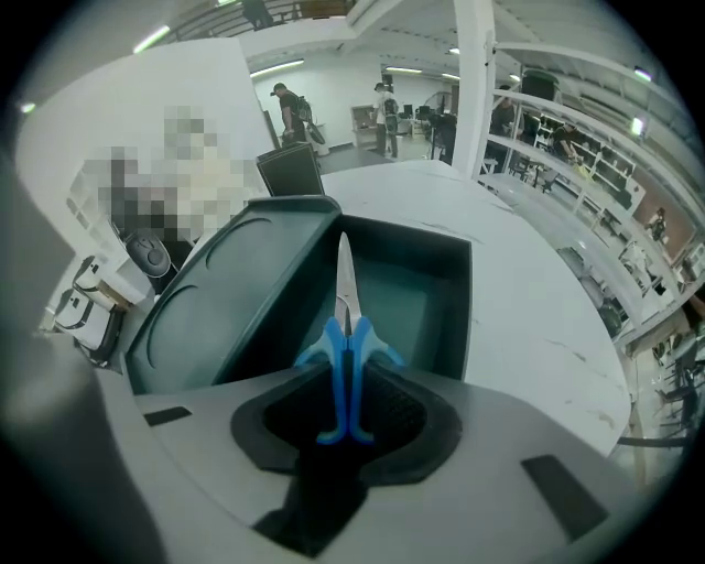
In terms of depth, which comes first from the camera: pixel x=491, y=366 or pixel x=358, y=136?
Pixel x=491, y=366

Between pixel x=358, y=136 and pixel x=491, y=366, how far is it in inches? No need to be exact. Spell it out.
Two hundred inches

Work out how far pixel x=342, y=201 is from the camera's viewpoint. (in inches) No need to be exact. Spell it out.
Twelve inches

